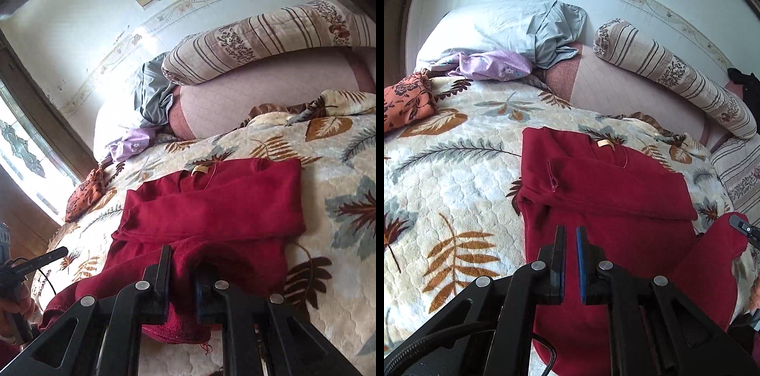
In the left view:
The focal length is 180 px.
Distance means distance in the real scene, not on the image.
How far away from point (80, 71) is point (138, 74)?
1.691 feet

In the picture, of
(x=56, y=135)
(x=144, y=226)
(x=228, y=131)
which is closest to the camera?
(x=144, y=226)

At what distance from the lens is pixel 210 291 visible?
6.9 cm

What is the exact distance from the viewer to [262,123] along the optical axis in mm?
460

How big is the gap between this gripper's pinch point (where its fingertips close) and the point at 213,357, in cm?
14.4

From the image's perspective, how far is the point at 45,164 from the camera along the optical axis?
915mm

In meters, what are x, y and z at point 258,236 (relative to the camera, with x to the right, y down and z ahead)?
(0.095, 0.063, 0.220)

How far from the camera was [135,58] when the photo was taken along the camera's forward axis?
0.726m

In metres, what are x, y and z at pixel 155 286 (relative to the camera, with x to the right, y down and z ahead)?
(-0.015, 0.044, 0.071)

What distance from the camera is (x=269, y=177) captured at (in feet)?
0.923

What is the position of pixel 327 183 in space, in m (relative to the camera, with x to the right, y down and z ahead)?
(0.230, -0.013, 0.228)

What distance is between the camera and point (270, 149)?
1.209 feet

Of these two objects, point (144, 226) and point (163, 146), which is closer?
point (144, 226)

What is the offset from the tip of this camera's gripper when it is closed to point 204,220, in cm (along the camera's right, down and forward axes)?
(3.4, 0.3, 16.3)

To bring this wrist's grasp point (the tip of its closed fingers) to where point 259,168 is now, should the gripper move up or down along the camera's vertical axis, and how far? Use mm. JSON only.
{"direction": "up", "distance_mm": 89}

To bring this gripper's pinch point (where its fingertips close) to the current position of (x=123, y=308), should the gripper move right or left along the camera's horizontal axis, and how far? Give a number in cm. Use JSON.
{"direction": "left", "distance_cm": 1.8}

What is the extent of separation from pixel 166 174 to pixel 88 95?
95.3 cm

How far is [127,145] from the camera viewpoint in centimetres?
66.7

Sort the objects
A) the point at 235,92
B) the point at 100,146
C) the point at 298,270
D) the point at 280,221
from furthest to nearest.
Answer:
1. the point at 100,146
2. the point at 235,92
3. the point at 280,221
4. the point at 298,270

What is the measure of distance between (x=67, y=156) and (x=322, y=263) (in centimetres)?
140.7

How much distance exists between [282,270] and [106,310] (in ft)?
0.634

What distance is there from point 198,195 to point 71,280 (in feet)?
1.307

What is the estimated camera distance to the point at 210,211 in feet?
0.969

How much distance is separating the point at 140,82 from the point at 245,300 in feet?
2.843

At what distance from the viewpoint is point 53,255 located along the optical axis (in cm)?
22.0

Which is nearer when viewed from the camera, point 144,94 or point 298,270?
point 298,270
